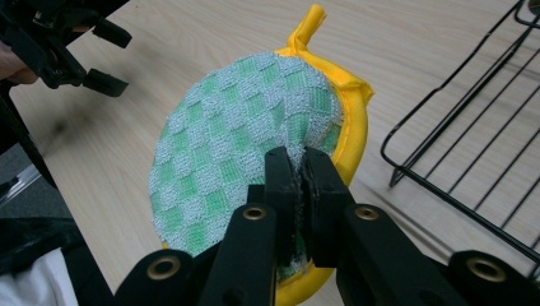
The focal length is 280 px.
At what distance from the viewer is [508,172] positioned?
0.225 metres

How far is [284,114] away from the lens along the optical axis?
115mm

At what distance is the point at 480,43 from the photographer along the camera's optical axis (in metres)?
0.291

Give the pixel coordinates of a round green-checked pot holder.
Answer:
(242, 158)

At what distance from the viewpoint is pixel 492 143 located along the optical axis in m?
0.239

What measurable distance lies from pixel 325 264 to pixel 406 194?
18.4 cm

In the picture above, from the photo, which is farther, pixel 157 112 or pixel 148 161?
pixel 157 112

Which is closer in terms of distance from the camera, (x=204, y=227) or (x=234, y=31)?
(x=204, y=227)

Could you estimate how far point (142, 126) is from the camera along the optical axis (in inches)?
13.40

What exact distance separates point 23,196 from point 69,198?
4.125 ft

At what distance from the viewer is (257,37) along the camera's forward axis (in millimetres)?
375

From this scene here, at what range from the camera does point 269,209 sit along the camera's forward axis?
7.3 centimetres

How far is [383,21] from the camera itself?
0.339 metres

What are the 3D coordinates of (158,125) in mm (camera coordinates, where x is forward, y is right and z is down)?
(335, -135, -33)

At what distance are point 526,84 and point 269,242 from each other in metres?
0.323

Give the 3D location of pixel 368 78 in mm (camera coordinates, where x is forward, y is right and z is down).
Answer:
(302, 108, -81)

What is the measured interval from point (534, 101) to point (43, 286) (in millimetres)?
533

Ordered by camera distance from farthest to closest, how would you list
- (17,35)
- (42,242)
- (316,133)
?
(42,242) > (17,35) > (316,133)
